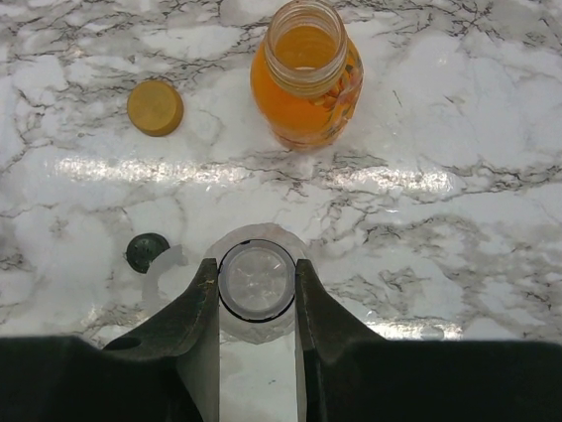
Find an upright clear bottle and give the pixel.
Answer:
[258,321]

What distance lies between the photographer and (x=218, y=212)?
28.9cm

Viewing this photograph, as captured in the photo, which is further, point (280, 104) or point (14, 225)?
point (14, 225)

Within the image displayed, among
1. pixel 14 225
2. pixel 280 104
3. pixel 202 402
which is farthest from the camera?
pixel 14 225

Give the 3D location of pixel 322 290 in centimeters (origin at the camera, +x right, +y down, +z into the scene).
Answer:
(1.2, 2.3, 11.0)

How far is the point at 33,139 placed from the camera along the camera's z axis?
299 mm

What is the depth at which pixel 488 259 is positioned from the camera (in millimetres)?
277

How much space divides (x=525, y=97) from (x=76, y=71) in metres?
0.335

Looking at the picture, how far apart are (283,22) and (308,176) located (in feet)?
0.406

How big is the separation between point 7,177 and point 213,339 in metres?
0.287

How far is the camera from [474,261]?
277mm

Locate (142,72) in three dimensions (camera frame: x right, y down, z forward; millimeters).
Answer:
(-105, -105, 295)

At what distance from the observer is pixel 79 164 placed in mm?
296

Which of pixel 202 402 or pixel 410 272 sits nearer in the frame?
pixel 202 402

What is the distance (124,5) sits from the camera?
0.298 metres

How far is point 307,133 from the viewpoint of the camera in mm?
225

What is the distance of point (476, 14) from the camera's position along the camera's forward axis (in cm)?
28.3

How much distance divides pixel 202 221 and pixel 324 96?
0.138 m
